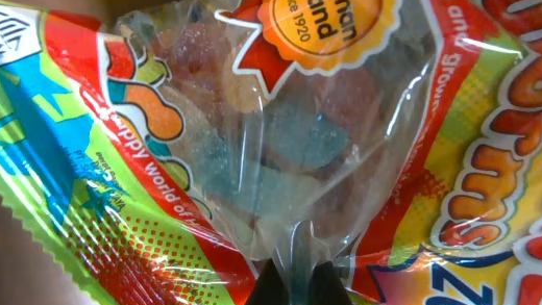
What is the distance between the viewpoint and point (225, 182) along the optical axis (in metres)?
0.102

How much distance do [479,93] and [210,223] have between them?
90mm

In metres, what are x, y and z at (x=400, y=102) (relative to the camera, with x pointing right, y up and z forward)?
(0.038, 0.015, 0.097)

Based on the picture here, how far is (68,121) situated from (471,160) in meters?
0.119

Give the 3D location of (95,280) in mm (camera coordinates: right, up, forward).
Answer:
(-55, -40, 108)

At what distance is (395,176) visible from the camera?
102 mm

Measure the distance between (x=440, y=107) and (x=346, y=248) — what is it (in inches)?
2.01

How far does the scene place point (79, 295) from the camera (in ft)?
0.356

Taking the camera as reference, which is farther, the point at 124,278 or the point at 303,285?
the point at 124,278

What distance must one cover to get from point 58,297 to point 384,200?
106mm

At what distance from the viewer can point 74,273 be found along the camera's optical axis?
0.352 ft

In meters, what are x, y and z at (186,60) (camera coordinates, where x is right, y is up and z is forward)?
(-0.024, 0.026, 0.097)

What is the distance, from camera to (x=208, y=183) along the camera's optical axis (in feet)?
0.336

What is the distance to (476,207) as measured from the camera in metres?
0.100

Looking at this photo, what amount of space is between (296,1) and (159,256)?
0.087 meters

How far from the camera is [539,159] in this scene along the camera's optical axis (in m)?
0.095

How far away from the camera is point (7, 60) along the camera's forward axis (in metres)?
0.096

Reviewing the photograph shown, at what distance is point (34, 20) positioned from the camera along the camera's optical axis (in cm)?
9.5

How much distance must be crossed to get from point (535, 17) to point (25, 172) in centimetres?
15.4
